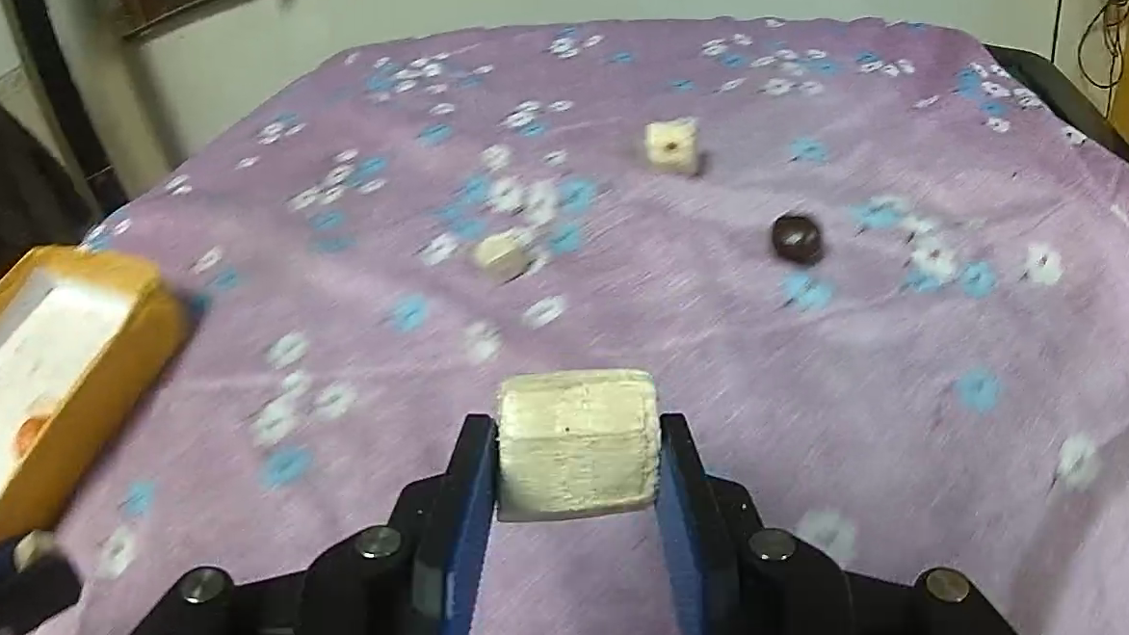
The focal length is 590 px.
**Tell me how wide the larger pale block at (579, 437) is. Report lengths in metres.**
0.030 meters

**Could you work out the distance between the larger pale block at (579, 437) and the purple floral sheet at (1023, 377) (metres)?**
0.214 meters

**Seen from the camera, which is farther off, the larger pale block at (579, 437) or the purple floral sheet at (1023, 377)?**
The purple floral sheet

